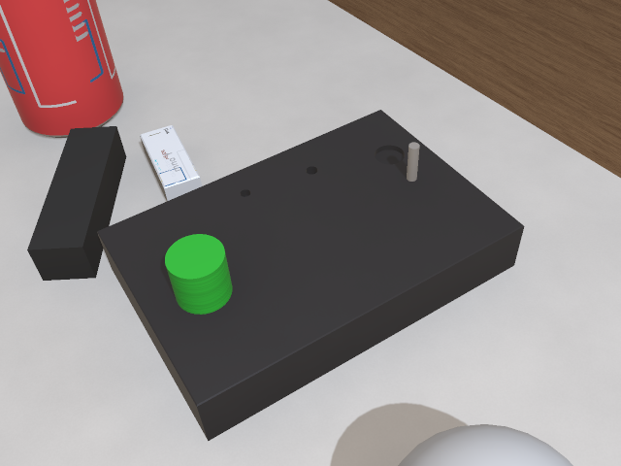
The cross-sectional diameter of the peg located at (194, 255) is 1 inch.
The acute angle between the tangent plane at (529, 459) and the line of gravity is 67 deg.
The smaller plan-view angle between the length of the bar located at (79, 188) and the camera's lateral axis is 88 deg.
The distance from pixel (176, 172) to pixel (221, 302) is 4 inches.
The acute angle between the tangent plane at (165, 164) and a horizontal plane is 0 deg.
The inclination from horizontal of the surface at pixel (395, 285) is 0 deg.
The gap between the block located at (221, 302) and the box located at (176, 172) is 1 inch.
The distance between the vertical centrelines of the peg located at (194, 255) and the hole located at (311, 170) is 4 inches.
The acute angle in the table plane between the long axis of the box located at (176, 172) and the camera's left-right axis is 65 deg.
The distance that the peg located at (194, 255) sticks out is 1 inch.
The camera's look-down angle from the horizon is 46 deg.
